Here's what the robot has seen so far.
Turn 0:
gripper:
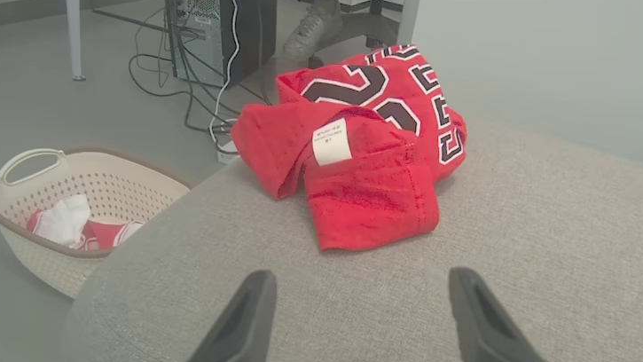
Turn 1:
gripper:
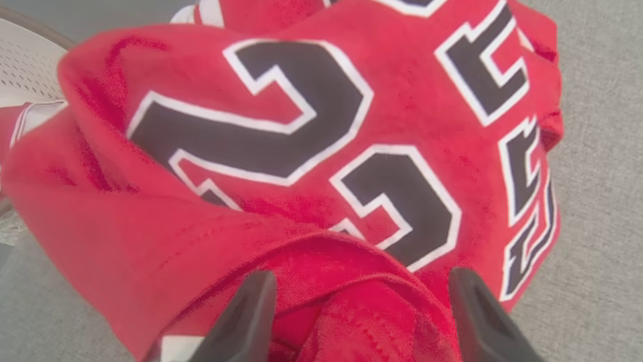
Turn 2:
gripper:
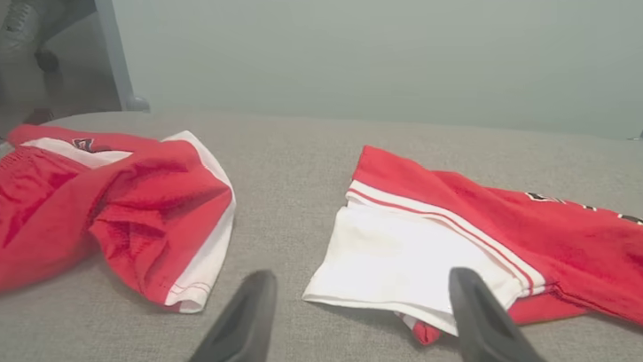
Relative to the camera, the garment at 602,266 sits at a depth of 268 mm.
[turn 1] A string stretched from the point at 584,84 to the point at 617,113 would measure 23 mm.
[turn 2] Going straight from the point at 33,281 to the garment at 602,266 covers 368 mm.
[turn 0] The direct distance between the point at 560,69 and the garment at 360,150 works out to 642 mm.
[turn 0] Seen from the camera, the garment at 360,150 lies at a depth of 307 mm.
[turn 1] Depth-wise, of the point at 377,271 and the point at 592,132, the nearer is the point at 377,271.
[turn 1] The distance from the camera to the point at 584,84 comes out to 227 mm.
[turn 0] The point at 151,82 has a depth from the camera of 1632 mm.
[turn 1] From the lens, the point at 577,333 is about 161 mm away.
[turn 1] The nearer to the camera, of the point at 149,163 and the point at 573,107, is the point at 149,163.
